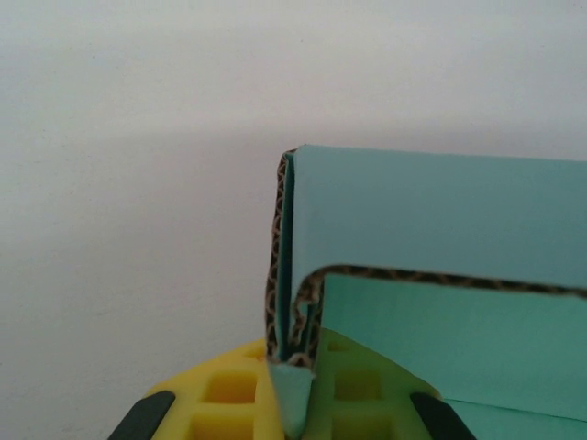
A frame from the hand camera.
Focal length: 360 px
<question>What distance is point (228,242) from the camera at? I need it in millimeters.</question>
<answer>149</answer>
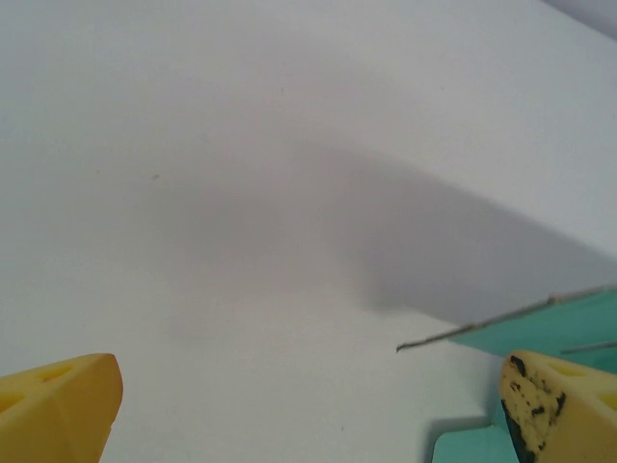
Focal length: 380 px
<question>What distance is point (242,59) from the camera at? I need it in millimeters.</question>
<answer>258</answer>
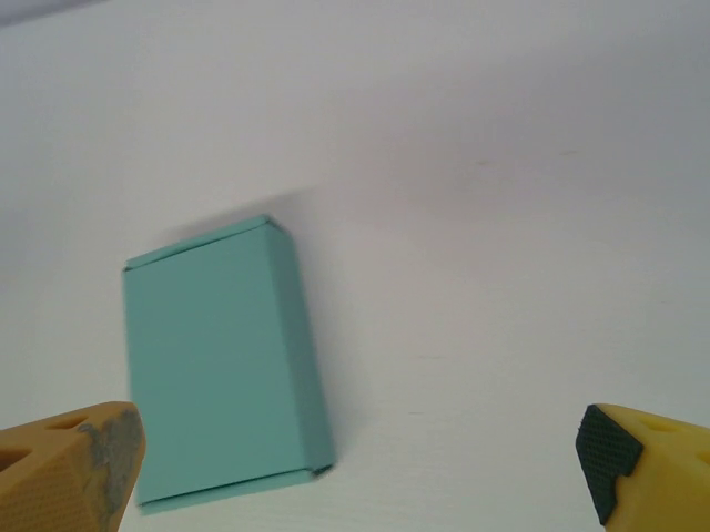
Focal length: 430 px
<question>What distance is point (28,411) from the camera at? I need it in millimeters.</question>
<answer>319</answer>
